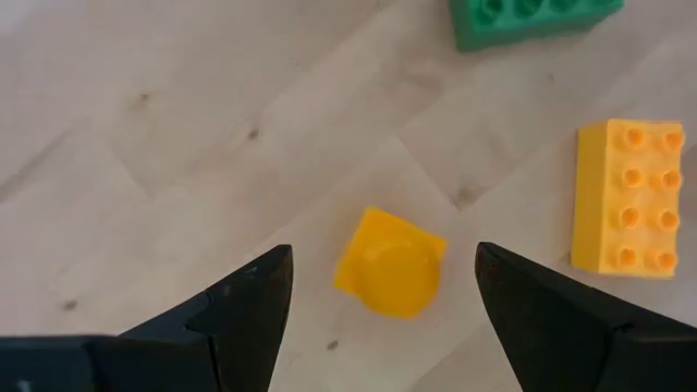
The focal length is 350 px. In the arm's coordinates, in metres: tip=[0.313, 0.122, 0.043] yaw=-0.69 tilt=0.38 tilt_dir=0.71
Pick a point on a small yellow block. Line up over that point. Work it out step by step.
Small yellow block: pixel (389, 265)
Going straight down, the gripper lands at: (377, 255)
Gap right in the picture ~ 0.004 m
Gap up in the picture ~ -0.003 m
Picture right, in the arm's axes = (cos(yaw), sin(yaw)) = (cos(-0.69), sin(-0.69)) = (0.771, -0.637)
Picture up, in the arm's axes = (-sin(yaw), cos(yaw)) = (0.637, 0.771)
Move = gap right * picture right + gap up * picture up = 0.004 * (0.771, -0.637) + (-0.003) * (0.637, 0.771) = (0.001, -0.005) m
New position = tip + move = (0.313, 0.122) + (0.001, -0.005) = (0.314, 0.117) m
Distance to move = sqrt(0.001**2 + (-0.005)**2) = 0.005 m
Lined up to begin with (within 0.02 m)? 0.005 < 0.02, so yes
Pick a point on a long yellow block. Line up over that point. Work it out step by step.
Long yellow block: pixel (630, 198)
Going straight down, the gripper lands at: (377, 255)
Gap right in the picture ~ 0.105 m
Gap up in the picture ~ 0.019 m
Picture right, in the arm's axes = (cos(yaw), sin(yaw)) = (cos(-0.69), sin(-0.69)) = (0.771, -0.637)
Picture up, in the arm's axes = (-sin(yaw), cos(yaw)) = (0.637, 0.771)
Move = gap right * picture right + gap up * picture up = 0.105 * (0.771, -0.637) + 0.019 * (0.637, 0.771) = (0.093, -0.052) m
New position = tip + move = (0.313, 0.122) + (0.093, -0.052) = (0.406, 0.070) m
Distance to move = sqrt(0.093**2 + (-0.052)**2) = 0.107 m
Lined up to begin with (within 0.02 m)? 0.107 >= 0.02, so no
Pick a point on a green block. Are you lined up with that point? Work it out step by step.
Green block: pixel (532, 17)
Going straight down, the gripper lands at: (377, 255)
Gap right in the picture ~ 0.064 m
Gap up in the picture ~ 0.092 m
Picture right, in the arm's axes = (cos(yaw), sin(yaw)) = (cos(-0.69), sin(-0.69)) = (0.771, -0.637)
Picture up, in the arm's axes = (-sin(yaw), cos(yaw)) = (0.637, 0.771)
Move = gap right * picture right + gap up * picture up = 0.064 * (0.771, -0.637) + 0.092 * (0.637, 0.771) = (0.108, 0.030) m
New position = tip + move = (0.313, 0.122) + (0.108, 0.030) = (0.421, 0.152) m
Distance to move = sqrt(0.108**2 + 0.030**2) = 0.112 m
Lined up (within 0.02 m)? 0.112 >= 0.02, so no
